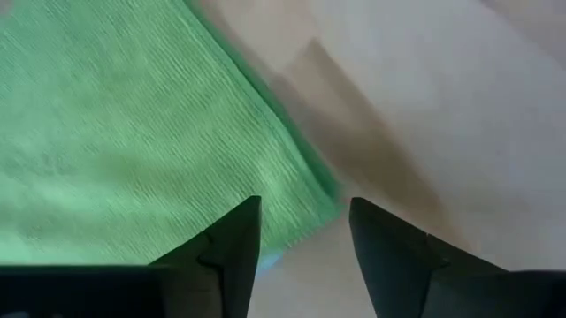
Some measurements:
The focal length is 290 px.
As seen in the photo, which lies farther from the camera: point (409, 56) or point (112, 140)? Point (112, 140).
Is point (96, 248) in front of point (533, 81), as seen from the camera? No.
How distant is point (533, 81) from point (310, 65)? Approximately 8.2 centimeters.
I'm trying to tell which is farther from the camera, point (101, 123) or point (310, 65). Point (101, 123).
depth of point (149, 170) Approximately 14.3 centimeters.
